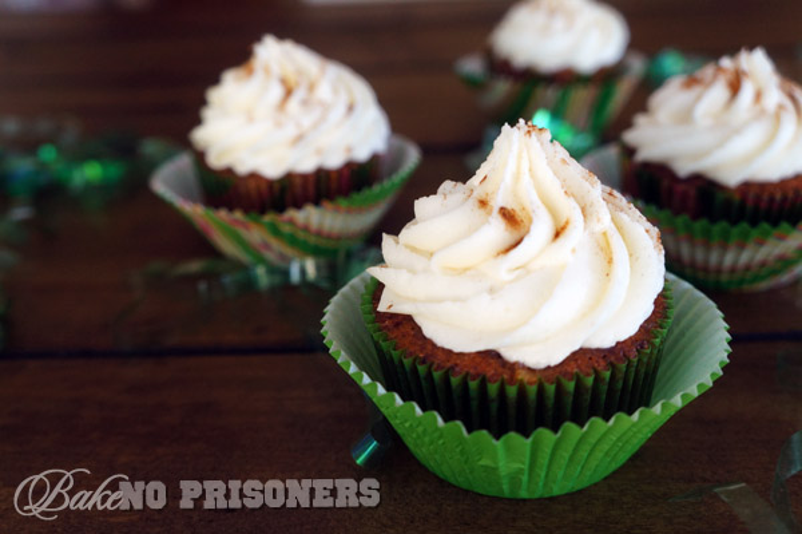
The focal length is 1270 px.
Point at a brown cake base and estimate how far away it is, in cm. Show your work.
Pixel: (504, 367)
Opposite edges: (381, 329), (646, 348)
Apparent span = √((646 - 381)² + (348 - 329)²) = 266 px
Physical span ≈ 5.8 cm
Depth = focal length × physical span / apparent span = 1270 × 5.8 / 266 = 27.7 cm
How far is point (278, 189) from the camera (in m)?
0.386
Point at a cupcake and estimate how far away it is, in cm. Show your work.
Pixel: (520, 295)
Opposite edges: (373, 337), (662, 254)
Apparent span = √((662 - 373)² + (337 - 254)²) = 301 px
Physical span ≈ 6.7 cm
Depth = focal length × physical span / apparent span = 1270 × 6.7 / 301 = 28.3 cm
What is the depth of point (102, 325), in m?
0.373
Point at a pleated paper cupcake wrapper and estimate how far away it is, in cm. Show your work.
Pixel: (543, 446)
Opposite edges: (386, 414), (719, 374)
Apparent span = √((719 - 386)² + (414 - 374)²) = 335 px
Physical span ≈ 7.5 cm
Depth = focal length × physical span / apparent span = 1270 × 7.5 / 335 = 28.4 cm
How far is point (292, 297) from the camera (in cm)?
38.4
